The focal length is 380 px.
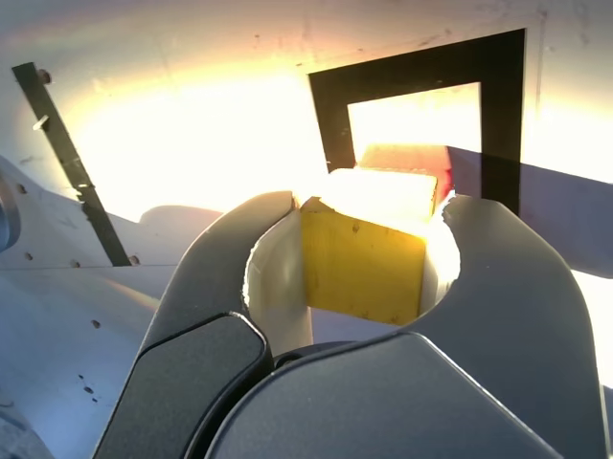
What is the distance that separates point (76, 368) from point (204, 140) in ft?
1.05

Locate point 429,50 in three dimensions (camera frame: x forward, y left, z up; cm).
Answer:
(16.7, -5.7, 8.1)

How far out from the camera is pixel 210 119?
0.698 feet

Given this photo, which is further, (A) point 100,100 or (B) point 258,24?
(A) point 100,100

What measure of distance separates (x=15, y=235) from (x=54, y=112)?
0.13 m

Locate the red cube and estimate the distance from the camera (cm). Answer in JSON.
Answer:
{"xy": [430, 161], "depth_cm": 18.9}

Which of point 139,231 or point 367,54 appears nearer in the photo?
point 367,54

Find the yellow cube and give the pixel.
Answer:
(369, 251)

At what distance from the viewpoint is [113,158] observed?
246 mm

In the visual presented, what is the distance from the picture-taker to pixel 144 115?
22.4cm

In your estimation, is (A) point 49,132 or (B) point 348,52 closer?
(B) point 348,52

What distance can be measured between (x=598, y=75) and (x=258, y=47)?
0.499 ft

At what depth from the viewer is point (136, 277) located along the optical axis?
0.29m

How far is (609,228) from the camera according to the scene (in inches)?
7.13

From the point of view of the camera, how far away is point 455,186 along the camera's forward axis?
0.19 metres

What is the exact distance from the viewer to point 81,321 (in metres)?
0.35

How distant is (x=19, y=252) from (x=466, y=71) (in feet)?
1.21

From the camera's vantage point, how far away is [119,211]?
267 mm

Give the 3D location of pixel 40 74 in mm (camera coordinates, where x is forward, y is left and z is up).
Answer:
(232, 165, 98)
